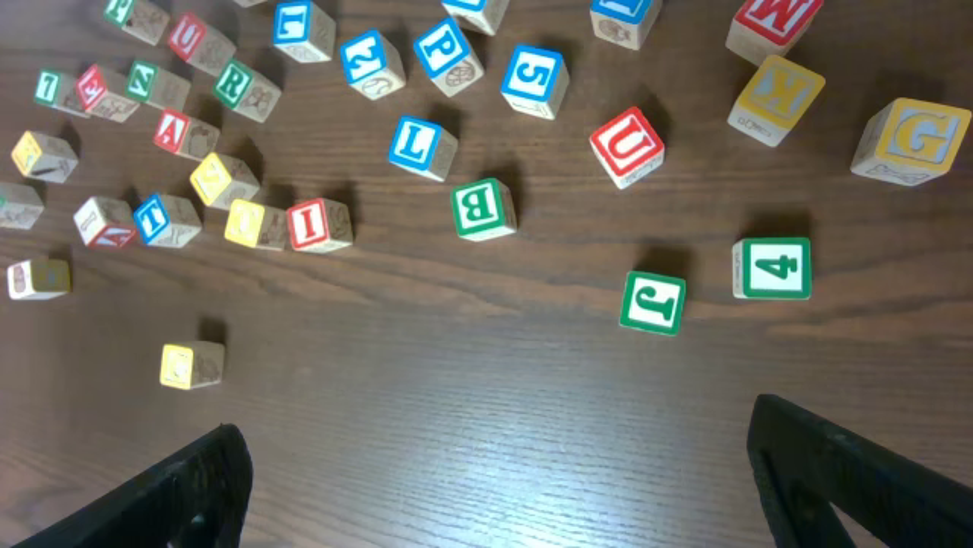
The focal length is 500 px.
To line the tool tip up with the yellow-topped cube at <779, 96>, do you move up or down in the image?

Up.

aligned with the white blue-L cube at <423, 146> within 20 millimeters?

Nope.

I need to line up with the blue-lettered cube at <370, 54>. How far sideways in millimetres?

75 millimeters left.

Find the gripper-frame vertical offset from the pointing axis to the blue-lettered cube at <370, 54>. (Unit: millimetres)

67 millimeters up.

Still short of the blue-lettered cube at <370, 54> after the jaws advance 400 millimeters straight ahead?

Nope.

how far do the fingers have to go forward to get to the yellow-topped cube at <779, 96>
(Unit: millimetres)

189 millimeters.

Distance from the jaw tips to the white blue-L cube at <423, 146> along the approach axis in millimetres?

239 millimeters.

